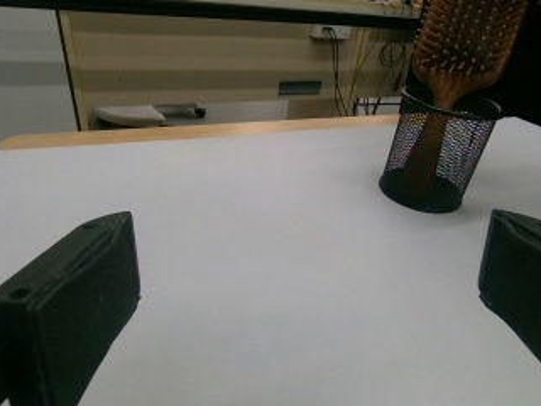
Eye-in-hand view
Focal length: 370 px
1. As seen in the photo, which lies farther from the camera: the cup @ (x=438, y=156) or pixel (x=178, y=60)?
Pixel (x=178, y=60).
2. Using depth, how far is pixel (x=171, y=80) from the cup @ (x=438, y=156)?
1.272 metres.
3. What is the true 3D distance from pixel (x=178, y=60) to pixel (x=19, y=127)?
0.592 metres.
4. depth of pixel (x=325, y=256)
0.278 metres.
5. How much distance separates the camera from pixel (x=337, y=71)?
1.633 metres.
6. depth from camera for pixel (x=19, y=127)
1.227 metres.
